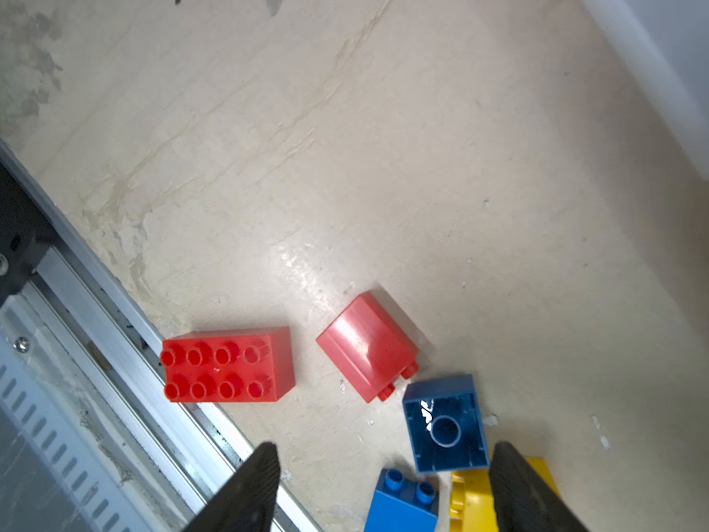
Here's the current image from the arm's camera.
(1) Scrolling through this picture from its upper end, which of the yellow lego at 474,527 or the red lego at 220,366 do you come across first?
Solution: the red lego
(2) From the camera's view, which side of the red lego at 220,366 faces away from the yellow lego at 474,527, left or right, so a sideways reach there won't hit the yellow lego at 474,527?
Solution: left
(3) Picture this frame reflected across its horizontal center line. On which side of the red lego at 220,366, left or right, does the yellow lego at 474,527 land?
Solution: right
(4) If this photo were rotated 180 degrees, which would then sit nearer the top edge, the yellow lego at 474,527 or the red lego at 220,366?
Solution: the yellow lego
